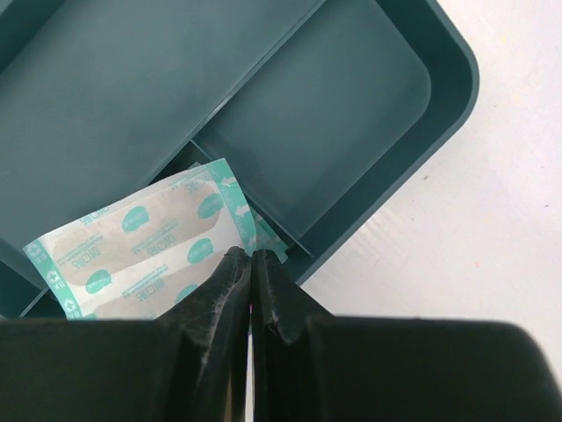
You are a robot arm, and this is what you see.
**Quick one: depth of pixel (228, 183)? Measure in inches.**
6.0 in

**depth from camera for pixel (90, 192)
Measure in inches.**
6.5 in

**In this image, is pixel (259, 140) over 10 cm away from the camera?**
yes

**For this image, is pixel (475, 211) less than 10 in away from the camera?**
yes

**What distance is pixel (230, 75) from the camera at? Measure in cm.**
16.7 cm

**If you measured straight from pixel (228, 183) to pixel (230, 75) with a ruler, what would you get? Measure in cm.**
5.1 cm

